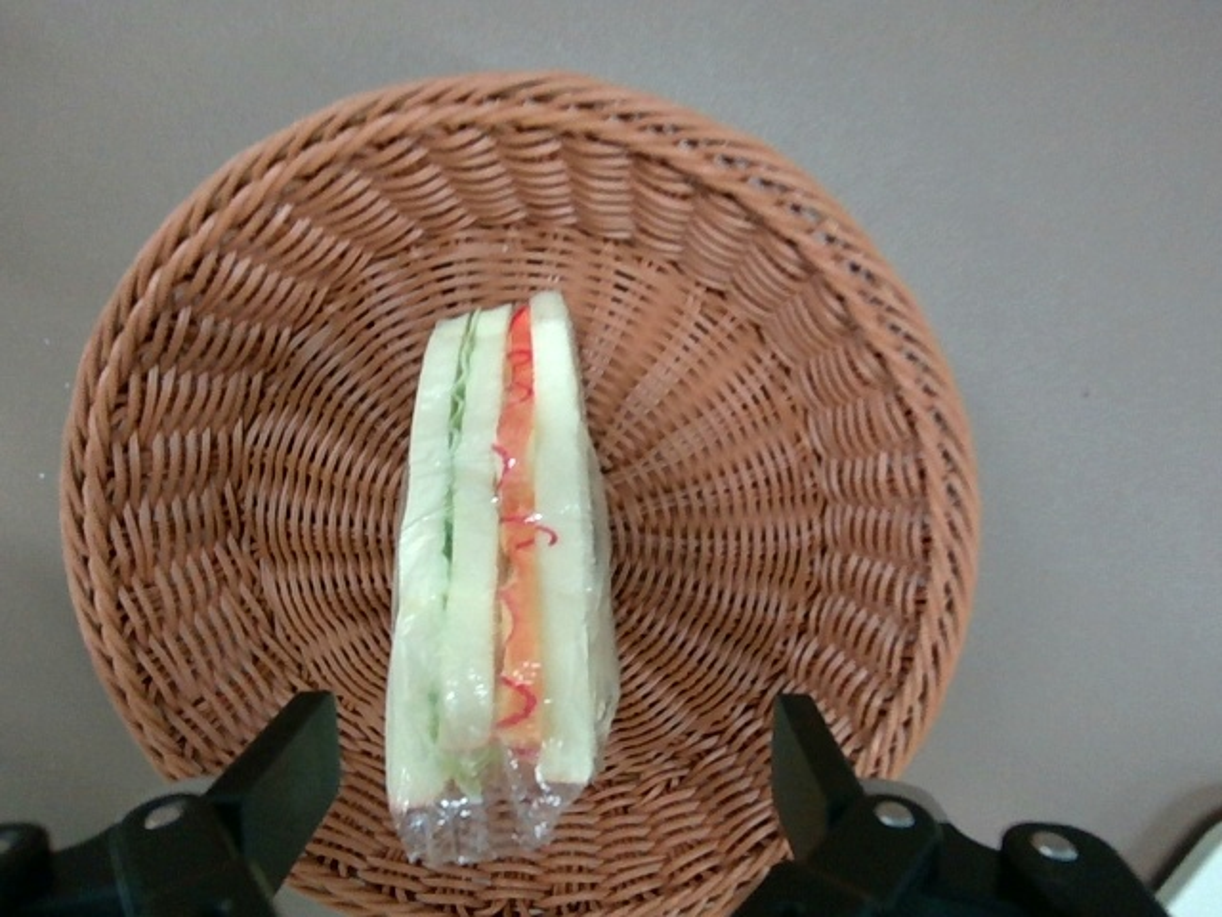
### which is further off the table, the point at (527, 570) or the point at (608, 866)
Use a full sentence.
Of the point at (527, 570) and the point at (608, 866), the point at (527, 570) is higher.

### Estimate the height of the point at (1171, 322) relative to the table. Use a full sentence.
Measured up from the table, the point at (1171, 322) is at 0.0 in.

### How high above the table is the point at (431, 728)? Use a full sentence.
The point at (431, 728) is 4.9 in above the table.

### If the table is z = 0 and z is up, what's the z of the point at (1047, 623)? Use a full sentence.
The point at (1047, 623) is 0.0 in above the table.

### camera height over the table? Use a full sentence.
The lens's height over the table is 11.0 in.

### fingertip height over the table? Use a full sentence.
The tool tip's height over the table is 5.2 in.

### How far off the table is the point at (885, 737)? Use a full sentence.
The point at (885, 737) is 2.4 in above the table.

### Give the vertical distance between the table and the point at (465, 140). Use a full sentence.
The point at (465, 140) is 1.9 in above the table.

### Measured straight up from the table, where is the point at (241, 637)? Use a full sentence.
Measured up from the table, the point at (241, 637) is at 0.8 in.

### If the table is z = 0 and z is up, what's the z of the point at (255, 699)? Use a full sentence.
Relative to the table, the height of the point at (255, 699) is 1.1 in.

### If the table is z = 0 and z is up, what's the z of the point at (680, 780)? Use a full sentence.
Relative to the table, the height of the point at (680, 780) is 0.8 in.

